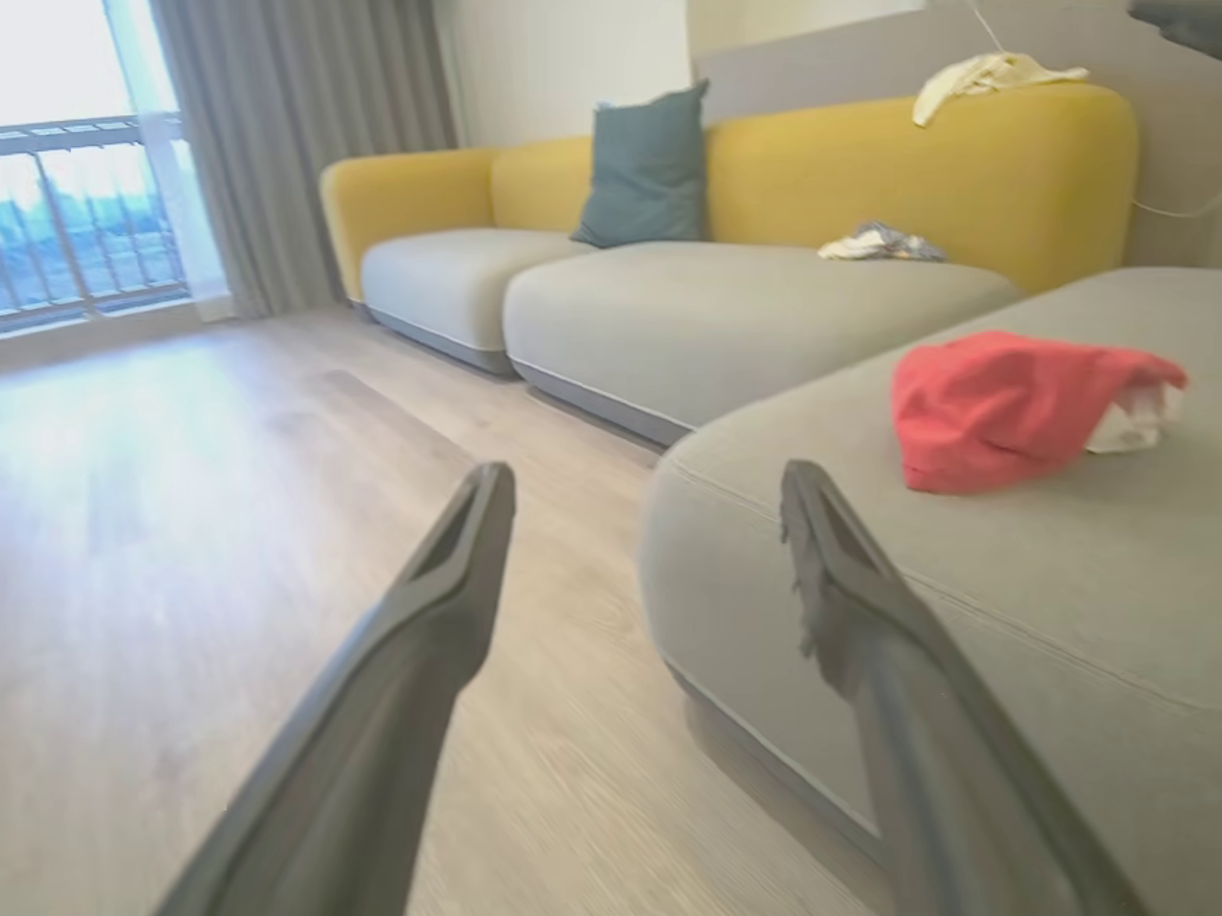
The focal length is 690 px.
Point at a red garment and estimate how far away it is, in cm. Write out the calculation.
Position in the image: (1001, 395)
Endpoints: (1028, 338), (1054, 471)
Size in pixels = √((1054 - 1028)² + (471 - 338)²) = 136 px
Real size ≈ 9.8 cm
Distance = focal length · real size / size in pixels = 690 · 9.8 / 136 = 49.7 cm
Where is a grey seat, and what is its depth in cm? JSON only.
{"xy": [662, 332], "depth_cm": 131.1}
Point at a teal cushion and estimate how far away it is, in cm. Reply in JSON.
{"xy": [649, 161], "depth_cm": 194.2}
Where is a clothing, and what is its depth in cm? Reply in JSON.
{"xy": [1001, 71], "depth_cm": 141.1}
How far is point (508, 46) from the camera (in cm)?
323.6
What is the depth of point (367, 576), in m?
1.124
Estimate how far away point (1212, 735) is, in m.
0.331
